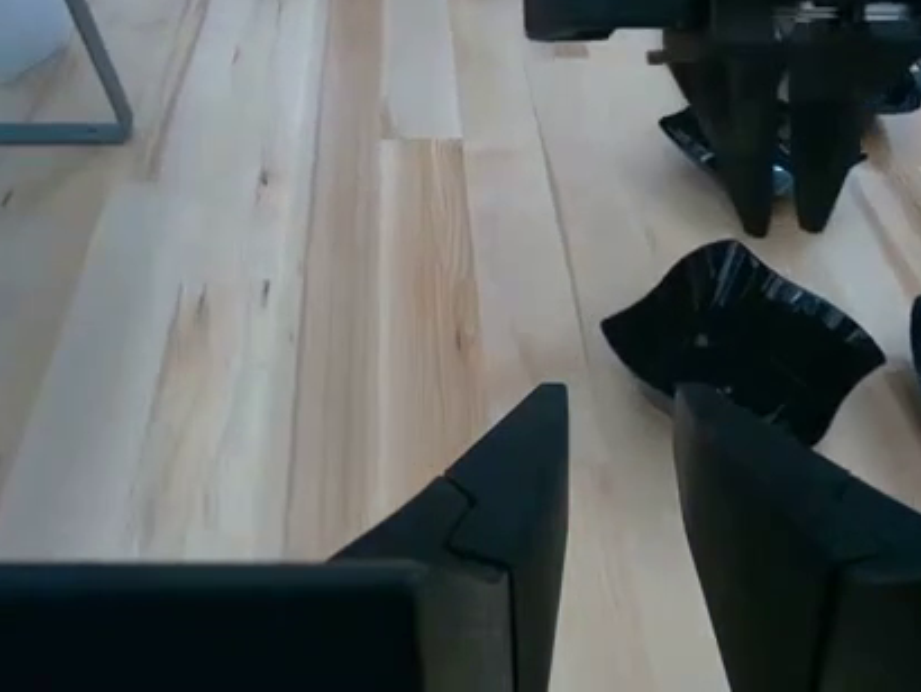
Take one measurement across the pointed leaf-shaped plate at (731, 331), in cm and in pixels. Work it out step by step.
Real size: about 8.8 cm
Opposite edges: (660, 284), (831, 423)
Apparent size = sqrt((831 - 660)^2 + (423 - 284)^2) = 220 px
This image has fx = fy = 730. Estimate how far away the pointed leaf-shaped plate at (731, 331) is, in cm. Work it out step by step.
Depth = focal length * real size / apparent size = 730 * 8.8 / 220 = 29.2 cm
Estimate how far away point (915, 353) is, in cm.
30.5
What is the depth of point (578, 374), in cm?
30.6
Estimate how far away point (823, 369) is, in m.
0.296
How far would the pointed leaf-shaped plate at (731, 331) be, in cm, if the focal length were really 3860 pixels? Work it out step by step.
Depth = focal length * real size / apparent size = 3860 * 8.8 / 220 = 154.4 cm
